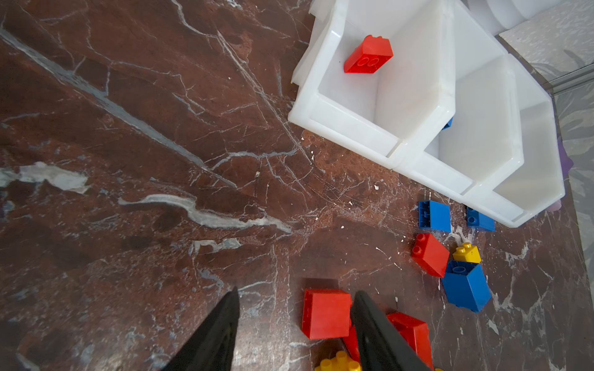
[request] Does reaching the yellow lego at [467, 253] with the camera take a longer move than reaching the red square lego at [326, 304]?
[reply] Yes
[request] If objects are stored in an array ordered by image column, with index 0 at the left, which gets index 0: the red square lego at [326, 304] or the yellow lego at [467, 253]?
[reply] The red square lego
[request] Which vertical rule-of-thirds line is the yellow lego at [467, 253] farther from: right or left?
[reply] Left
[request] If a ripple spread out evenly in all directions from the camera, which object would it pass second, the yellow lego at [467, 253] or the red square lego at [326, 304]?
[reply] The yellow lego
